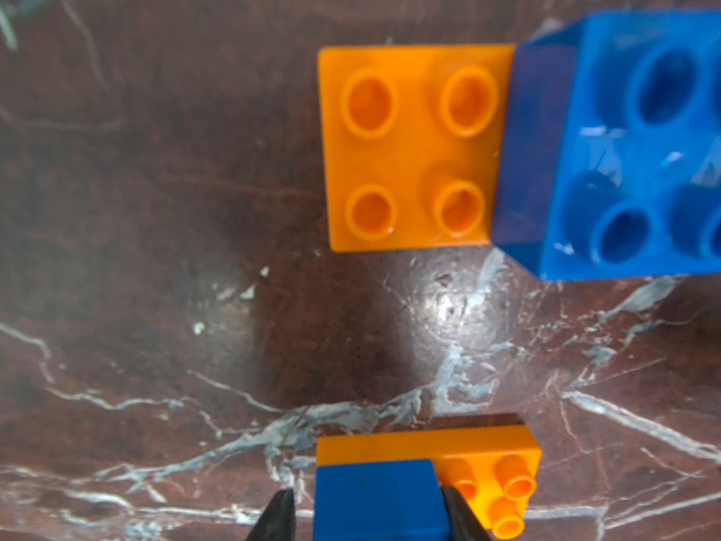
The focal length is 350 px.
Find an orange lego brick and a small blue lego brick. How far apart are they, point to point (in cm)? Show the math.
Orange lego brick: at (411, 104), depth: about 5.8 cm
Small blue lego brick: at (380, 518), depth: about 8.0 cm
Gap in the image plane: about 7.8 cm
Depth gap = 8.0 - 5.8 = 2.2 cm
Total distance = sqrt(gap in the image plane^2 + depth gap^2) = sqrt(7.8^2 + 2.2^2) = 8.1 cm
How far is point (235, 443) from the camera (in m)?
0.100
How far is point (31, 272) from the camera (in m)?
0.075
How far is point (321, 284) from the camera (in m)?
0.082
